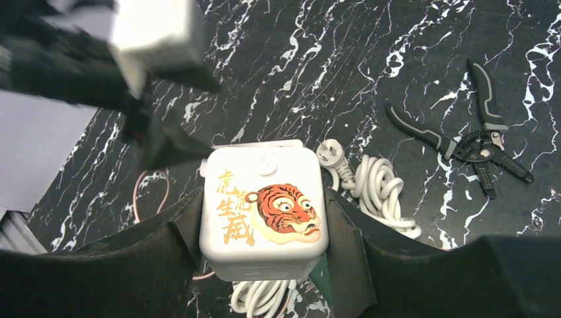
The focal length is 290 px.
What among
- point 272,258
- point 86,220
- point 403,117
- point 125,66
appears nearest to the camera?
point 272,258

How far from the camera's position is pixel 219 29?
0.563 m

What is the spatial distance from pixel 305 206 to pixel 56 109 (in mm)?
719

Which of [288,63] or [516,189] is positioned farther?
[288,63]

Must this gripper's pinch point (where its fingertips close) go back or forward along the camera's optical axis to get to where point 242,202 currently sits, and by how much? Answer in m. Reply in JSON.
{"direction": "back", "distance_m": 0.023}

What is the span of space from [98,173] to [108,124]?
10.7 centimetres

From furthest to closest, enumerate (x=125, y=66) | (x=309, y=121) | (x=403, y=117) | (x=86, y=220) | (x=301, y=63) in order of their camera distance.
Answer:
(x=86, y=220) → (x=301, y=63) → (x=309, y=121) → (x=403, y=117) → (x=125, y=66)

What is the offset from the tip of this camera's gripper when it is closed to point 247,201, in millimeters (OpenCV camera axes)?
(-7, 0, -23)

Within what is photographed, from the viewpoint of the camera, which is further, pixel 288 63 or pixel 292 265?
pixel 288 63

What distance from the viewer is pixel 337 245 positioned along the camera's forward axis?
115 mm

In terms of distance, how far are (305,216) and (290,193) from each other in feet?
0.041

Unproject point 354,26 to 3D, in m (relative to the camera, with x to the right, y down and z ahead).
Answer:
(0.115, -0.210, 0.445)

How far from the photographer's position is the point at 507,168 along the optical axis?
303 mm

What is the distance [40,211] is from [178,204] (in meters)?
0.662

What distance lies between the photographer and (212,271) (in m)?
0.398

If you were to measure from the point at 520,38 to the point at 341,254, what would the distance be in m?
0.404

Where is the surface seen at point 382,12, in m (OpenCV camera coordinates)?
(0.155, -0.227, 0.434)

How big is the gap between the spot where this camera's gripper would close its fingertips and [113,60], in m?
0.168

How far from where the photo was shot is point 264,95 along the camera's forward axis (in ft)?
1.527

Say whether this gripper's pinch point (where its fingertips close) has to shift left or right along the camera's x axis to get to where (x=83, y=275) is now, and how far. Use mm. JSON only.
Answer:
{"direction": "left", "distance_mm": 30}

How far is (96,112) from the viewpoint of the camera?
627 millimetres

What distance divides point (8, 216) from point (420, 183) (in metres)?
0.821

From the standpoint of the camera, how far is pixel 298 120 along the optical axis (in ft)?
1.397

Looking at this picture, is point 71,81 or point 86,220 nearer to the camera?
point 71,81

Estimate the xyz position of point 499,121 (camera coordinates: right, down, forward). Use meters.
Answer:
(0.243, -0.045, 0.316)

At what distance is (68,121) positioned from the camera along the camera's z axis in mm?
646

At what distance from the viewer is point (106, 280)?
0.061 meters
